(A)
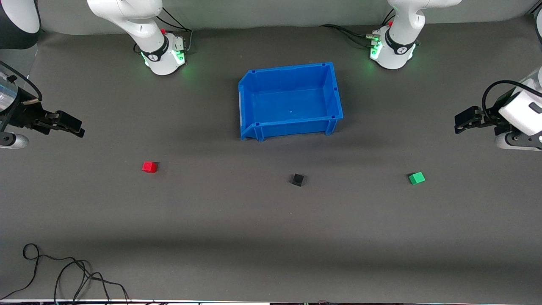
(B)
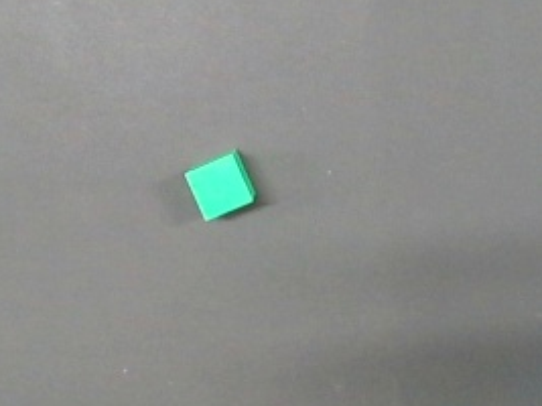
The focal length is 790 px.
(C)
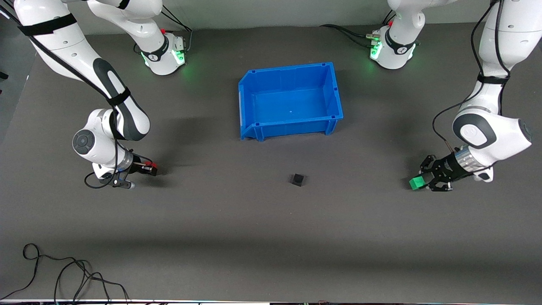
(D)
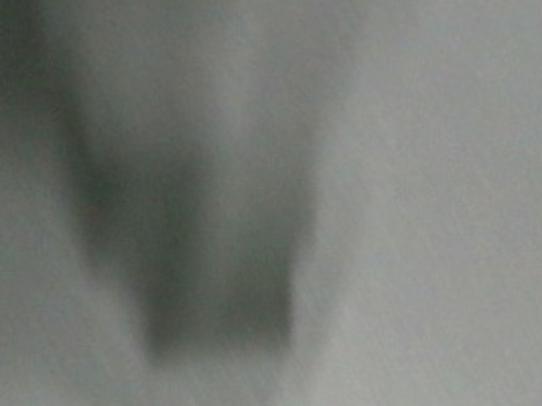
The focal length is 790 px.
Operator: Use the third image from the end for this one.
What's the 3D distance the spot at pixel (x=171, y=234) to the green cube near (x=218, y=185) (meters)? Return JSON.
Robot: {"result_m": 0.051}
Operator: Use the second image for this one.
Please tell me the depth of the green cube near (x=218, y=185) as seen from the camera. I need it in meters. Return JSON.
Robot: {"result_m": 0.553}
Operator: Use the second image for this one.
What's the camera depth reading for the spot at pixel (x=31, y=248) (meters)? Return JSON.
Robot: {"result_m": 0.573}
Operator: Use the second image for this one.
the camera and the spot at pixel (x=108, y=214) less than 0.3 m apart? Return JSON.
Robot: {"result": false}
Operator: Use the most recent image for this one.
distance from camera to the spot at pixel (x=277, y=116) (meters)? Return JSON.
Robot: {"result_m": 0.159}
